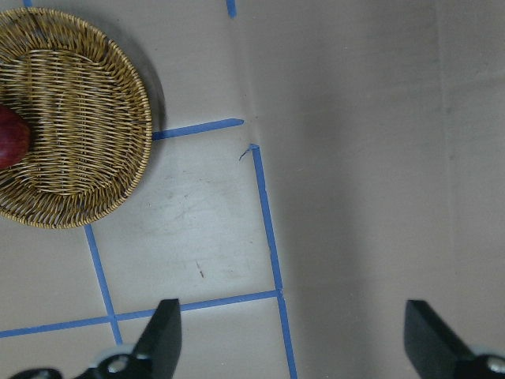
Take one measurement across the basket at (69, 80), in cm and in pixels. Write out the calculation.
Actual size ≈ 23.9 cm
Edge pixels: (76, 17), (76, 226)
Apparent size = 226 - 17 = 209 px
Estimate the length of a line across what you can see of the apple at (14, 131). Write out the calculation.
Actual size ≈ 5.9 cm
Edge pixels: (14, 112), (14, 163)
Apparent size = 163 - 112 = 51 px
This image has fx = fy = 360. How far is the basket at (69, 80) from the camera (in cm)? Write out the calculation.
Distance = focal length × actual size / apparent size = 360 × 23.9 / 209 = 41.2 cm
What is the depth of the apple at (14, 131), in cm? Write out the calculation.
Distance = focal length × actual size / apparent size = 360 × 5.9 / 51 = 41.6 cm
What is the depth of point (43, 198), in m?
0.460
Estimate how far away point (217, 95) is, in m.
0.449
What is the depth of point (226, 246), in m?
0.486
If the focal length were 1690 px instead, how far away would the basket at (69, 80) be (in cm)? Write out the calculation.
Distance = focal length × actual size / apparent size = 1690 × 23.9 / 209 = 193.3 cm
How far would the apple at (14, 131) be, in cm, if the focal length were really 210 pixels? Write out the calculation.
Distance = focal length × actual size / apparent size = 210 × 5.9 / 51 = 24.3 cm
